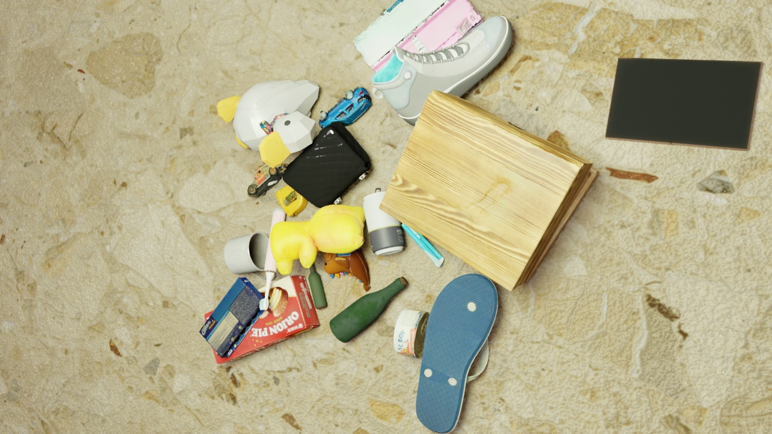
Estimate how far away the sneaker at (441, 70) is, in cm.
98.9
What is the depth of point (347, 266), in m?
1.067
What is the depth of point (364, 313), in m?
1.036
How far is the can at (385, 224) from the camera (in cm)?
106.2
